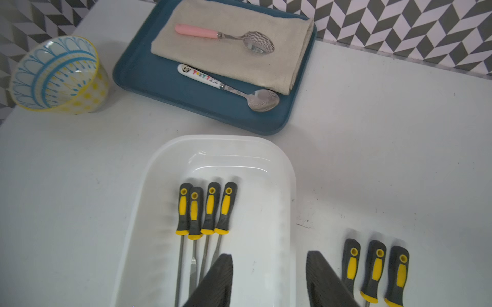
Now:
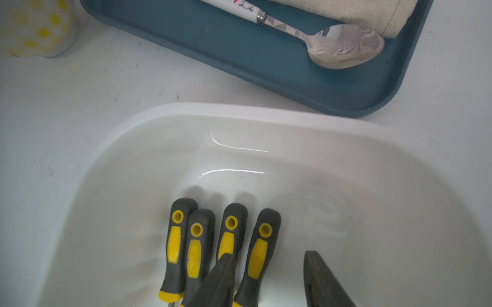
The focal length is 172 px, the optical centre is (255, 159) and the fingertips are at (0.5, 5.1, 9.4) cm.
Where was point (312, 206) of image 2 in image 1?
[252, 178]
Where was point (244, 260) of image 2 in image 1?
[219, 207]
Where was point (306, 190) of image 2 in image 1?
[248, 171]
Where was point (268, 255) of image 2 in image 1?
[231, 202]
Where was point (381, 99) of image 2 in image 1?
[281, 125]
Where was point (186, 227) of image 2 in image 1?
[188, 196]
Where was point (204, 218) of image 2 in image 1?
[198, 190]
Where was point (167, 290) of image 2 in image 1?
[180, 229]
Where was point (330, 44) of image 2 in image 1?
[257, 99]
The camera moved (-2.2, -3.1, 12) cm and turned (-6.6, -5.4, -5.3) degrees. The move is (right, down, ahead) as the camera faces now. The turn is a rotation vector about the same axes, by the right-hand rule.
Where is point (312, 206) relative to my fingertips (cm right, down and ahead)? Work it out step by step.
Match in image 1: (252, 178)
Lens distortion: small
With the camera's turn undone = (252, 178) rotated by (6.6, 5.4, 5.3) degrees = (267, 159)
Shift in y = 159 − 206 = -47 px
Pixels from centre = 159 − 159 = 0 px
Depth = (focal length × move down − pixels from centre × move ahead) / shift = (172 × (-3.1) − 0 × 12) / (-47) = (-533.2 − 0) / (-47) = -533.2 / (-47) = 11.3 cm
Right of the camera ≈ 3.8 cm
Down from the camera ≈ 2.9 cm
From the fingertips = (right, down, depth) − fingertips = (3.8, 2.9, 11.3) − (0.5, 5.1, 9.4) = (3.3, -2.2, 1.9) cm
If I closed now, would that point be between the fingertips? no
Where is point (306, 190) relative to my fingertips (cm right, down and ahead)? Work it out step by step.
Match in image 1: (248, 171)
Lens distortion: small
With the camera's turn undone = (248, 171) rotated by (6.6, 5.4, 5.3) degrees = (264, 151)
Shift in x = 264 − 306 = -42 px
Pixels from centre = 264 − 255 = 9 px
Depth = (focal length × move right − pixels from centre × move ahead) / shift = (172 × (-2.2) − 9 × 12) / (-42) = (-378.4 − 108) / (-42) = -486.4 / (-42) = 11.6 cm
Right of the camera = (x − centre x) × depth / focal length = (306 − 255) × 11.6 / 172 = 3.4 cm
Down from the camera = (y − centre y) × depth / focal length = (190 − 159) × 11.6 / 172 = 2.1 cm
From the fingertips = (right, down, depth) − fingertips = (3.4, 2.1, 11.6) − (0.5, 5.1, 9.4) = (2.9, -3.0, 2.2) cm
If I closed now, would that point be between the fingertips? no
